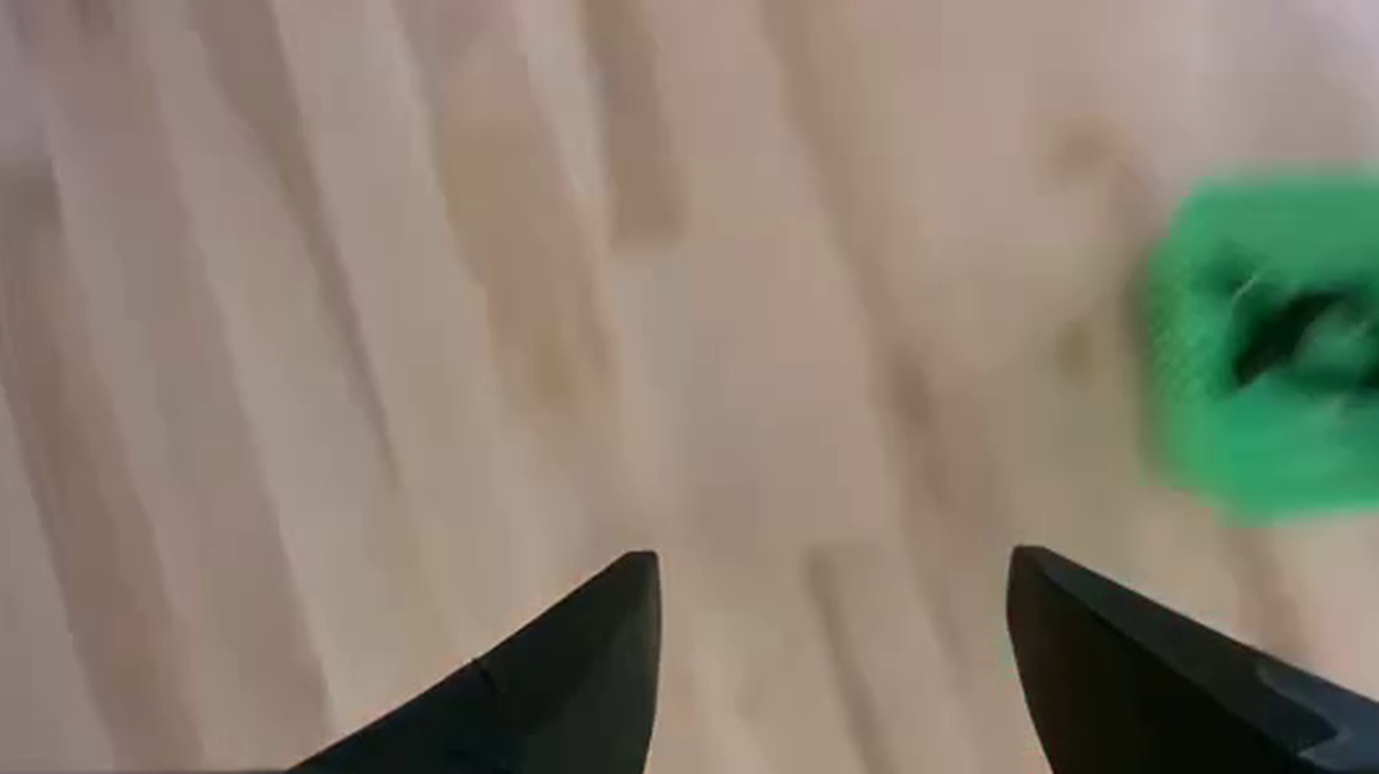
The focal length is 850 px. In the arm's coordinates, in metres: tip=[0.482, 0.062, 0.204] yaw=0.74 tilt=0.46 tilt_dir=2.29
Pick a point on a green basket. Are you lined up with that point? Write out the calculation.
Green basket: pixel (1362, 340)
Where the gripper would land: (793, 559)
Gap right in the image: about 0.228 m
Gap up in the image: about 0.087 m
Image right, in the arm's axes = (cos(yaw), sin(yaw)) = (cos(0.74), sin(0.74)) = (0.738, 0.674)
Image up, in the arm's axes = (-sin(yaw), cos(yaw)) = (-0.674, 0.738)
Move = gap right * image right + gap up * image up = 0.228 * (0.738, 0.674) + 0.087 * (-0.674, 0.738) = (0.110, 0.218) m
Target = tip + move = (0.482, 0.062) + (0.110, 0.218) = (0.592, 0.280) m
Length of the move = sqrt(0.110^2 + 0.218^2) = 0.244 m
Lined up (within 0.02 m)? 0.244 >= 0.02, so no
